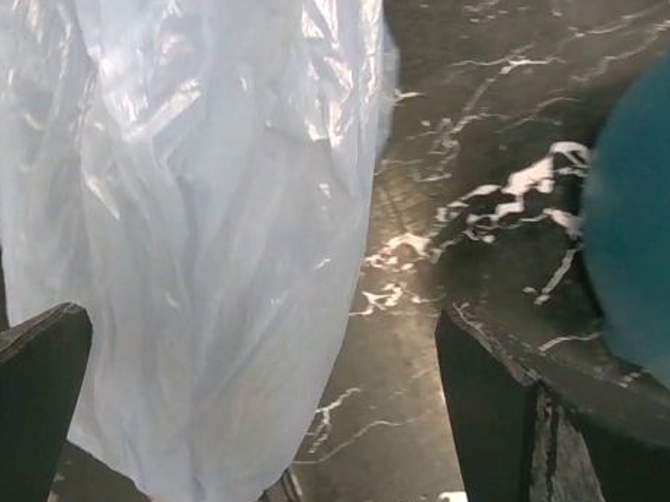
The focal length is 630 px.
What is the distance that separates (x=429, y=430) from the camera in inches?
13.36

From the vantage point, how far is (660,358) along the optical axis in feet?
0.96

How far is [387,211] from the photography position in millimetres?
347

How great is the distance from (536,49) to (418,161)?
0.09 m

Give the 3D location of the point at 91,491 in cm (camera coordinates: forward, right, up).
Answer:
(32.7, -13.0, -12.8)

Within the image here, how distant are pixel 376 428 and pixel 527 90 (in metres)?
0.20

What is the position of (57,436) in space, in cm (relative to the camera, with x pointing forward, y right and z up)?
(12.8, -5.8, -3.9)

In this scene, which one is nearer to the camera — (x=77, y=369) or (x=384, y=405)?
(x=77, y=369)

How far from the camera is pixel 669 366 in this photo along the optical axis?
29.0 cm

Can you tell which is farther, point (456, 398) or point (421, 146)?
point (421, 146)

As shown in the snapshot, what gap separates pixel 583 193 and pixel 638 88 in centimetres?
5.8

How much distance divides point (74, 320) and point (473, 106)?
0.27 meters

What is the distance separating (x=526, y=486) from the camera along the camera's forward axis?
0.326ft

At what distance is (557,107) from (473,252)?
0.310 ft

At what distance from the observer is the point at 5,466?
0.338 ft

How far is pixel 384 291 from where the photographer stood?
1.127 ft

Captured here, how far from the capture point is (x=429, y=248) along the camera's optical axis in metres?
0.35

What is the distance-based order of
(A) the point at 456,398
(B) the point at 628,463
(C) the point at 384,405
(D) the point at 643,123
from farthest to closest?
(C) the point at 384,405, (D) the point at 643,123, (A) the point at 456,398, (B) the point at 628,463

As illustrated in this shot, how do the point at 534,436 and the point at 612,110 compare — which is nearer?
the point at 534,436

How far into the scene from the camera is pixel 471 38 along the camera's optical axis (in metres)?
0.36

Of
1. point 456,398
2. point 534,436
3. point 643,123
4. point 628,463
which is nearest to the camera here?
point 628,463

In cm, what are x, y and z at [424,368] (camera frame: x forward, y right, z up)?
(34.2, 4.8, -6.3)

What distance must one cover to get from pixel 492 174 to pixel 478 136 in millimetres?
22
